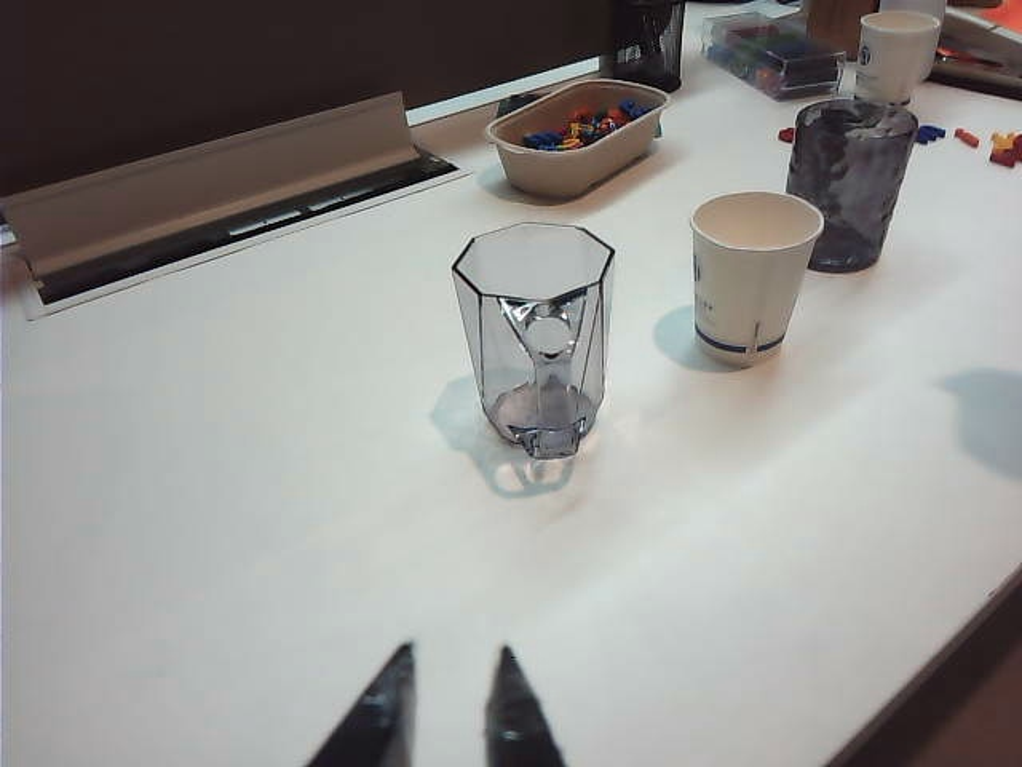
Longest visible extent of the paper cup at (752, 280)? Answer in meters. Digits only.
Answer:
0.102
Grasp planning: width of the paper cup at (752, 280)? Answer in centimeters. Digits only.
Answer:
5.9
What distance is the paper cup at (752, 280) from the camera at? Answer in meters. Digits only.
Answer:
0.396
